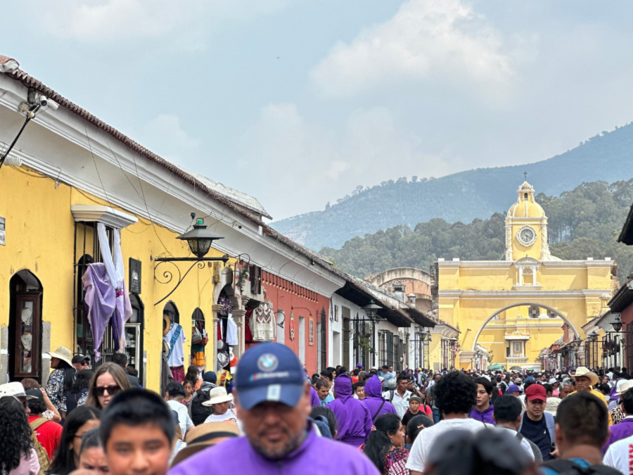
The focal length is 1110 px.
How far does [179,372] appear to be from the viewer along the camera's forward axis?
1818 centimetres

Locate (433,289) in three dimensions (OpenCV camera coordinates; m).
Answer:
(8.16, 3.63, 76.95)

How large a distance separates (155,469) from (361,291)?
30.8m

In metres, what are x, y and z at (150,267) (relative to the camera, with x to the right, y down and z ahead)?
(-2.49, 0.44, 16.66)

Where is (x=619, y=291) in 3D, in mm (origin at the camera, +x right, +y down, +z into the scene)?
(10496, 1879, 38069)

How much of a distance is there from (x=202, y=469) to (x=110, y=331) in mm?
11728

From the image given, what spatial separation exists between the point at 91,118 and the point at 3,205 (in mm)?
1457

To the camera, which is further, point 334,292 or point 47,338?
point 334,292

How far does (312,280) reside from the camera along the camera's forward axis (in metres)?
29.2

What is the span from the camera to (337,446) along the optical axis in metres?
3.21

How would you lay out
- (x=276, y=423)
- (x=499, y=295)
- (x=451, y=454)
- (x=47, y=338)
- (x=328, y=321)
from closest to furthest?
(x=451, y=454) → (x=276, y=423) → (x=47, y=338) → (x=328, y=321) → (x=499, y=295)

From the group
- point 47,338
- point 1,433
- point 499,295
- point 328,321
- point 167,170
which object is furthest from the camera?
point 499,295

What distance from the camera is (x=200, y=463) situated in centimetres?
316

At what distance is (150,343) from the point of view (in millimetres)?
16642

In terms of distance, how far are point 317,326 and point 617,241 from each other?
1414 centimetres

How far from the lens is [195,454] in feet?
12.0

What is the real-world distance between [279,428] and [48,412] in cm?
601

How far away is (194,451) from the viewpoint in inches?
152

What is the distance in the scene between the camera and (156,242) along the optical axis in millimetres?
17047

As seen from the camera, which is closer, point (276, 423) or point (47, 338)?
point (276, 423)

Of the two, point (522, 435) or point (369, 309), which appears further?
point (369, 309)

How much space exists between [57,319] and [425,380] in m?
20.5

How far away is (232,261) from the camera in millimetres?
21255
